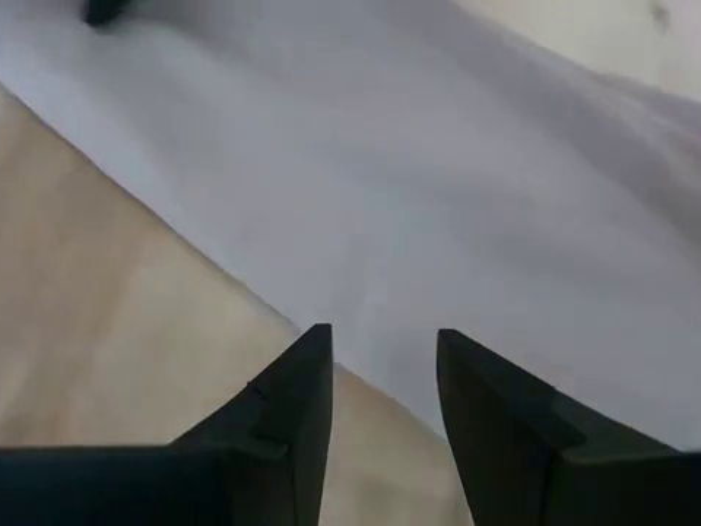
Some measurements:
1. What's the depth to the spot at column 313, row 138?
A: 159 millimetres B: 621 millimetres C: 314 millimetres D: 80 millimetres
A: 159 millimetres
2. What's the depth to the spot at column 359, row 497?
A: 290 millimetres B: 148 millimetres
B: 148 millimetres
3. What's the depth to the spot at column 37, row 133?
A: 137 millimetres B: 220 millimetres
A: 137 millimetres
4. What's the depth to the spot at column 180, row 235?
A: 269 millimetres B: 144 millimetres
B: 144 millimetres
